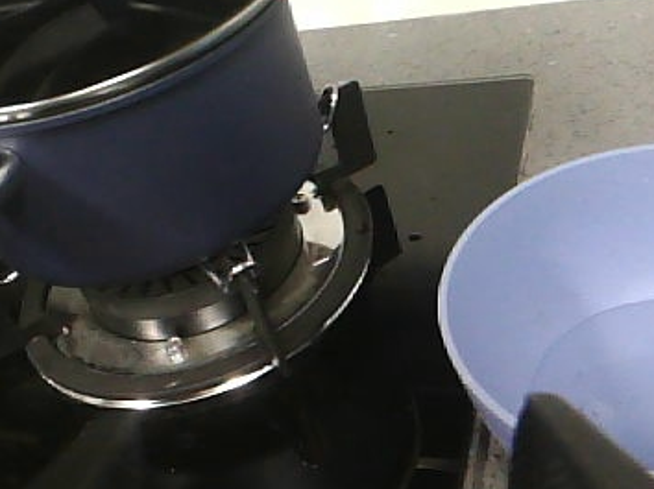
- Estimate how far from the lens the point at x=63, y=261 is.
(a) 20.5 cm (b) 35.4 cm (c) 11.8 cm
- b
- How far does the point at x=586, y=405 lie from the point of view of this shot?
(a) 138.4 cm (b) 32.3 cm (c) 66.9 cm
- b
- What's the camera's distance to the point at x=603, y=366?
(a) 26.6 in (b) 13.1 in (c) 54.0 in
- b
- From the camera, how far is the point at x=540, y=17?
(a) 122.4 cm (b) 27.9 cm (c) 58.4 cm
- c
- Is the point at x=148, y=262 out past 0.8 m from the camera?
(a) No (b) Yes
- a
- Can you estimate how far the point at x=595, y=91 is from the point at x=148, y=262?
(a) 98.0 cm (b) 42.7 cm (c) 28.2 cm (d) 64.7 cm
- c
